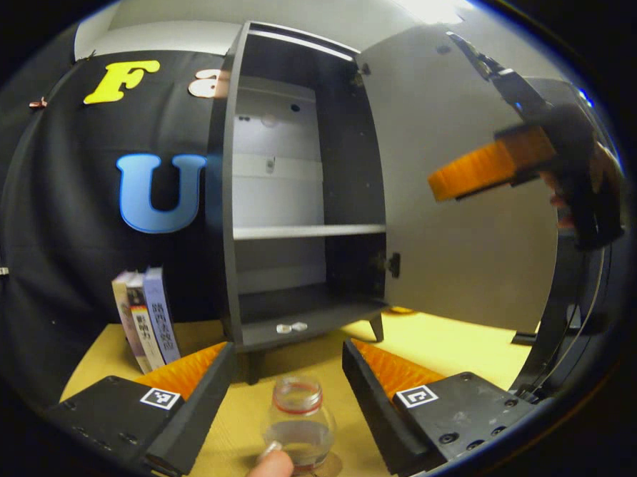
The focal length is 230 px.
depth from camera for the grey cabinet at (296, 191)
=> about 68.9 cm
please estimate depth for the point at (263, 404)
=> about 29.1 cm
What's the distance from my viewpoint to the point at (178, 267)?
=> about 62.9 cm
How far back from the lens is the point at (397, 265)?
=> about 49.3 cm
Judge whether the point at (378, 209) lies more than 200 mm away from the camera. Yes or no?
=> yes
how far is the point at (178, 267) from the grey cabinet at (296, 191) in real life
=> about 46.9 cm
